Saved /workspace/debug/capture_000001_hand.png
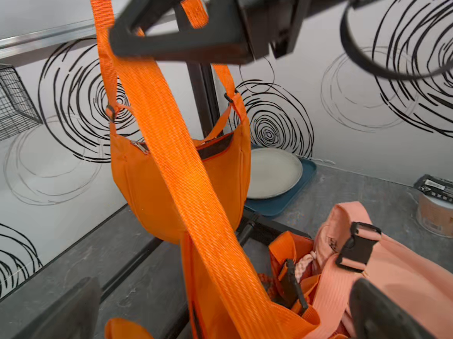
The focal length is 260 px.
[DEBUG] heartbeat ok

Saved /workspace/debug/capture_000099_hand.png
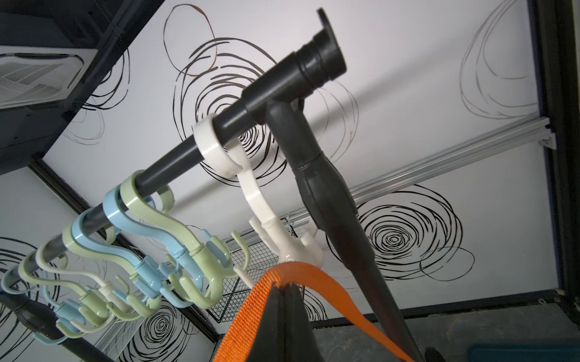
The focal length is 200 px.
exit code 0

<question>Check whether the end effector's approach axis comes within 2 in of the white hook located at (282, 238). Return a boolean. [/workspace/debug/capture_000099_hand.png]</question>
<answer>true</answer>
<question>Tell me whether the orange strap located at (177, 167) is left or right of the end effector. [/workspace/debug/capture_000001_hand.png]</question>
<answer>Left.</answer>
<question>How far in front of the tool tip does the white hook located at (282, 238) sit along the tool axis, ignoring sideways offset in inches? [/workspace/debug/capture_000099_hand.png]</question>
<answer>Roughly 2.3 in ahead of the tips.</answer>
